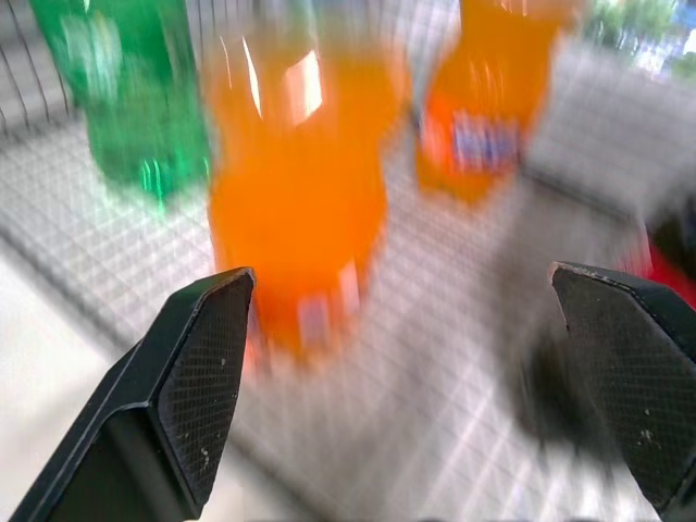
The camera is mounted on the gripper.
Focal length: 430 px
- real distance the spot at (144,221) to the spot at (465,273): 18 centimetres.
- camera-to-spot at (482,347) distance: 21 centimetres.
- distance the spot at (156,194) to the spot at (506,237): 21 centimetres.
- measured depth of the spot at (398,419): 18 centimetres.
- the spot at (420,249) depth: 25 centimetres.
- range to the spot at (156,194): 24 centimetres.
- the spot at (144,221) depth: 24 centimetres.
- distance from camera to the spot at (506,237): 26 centimetres.
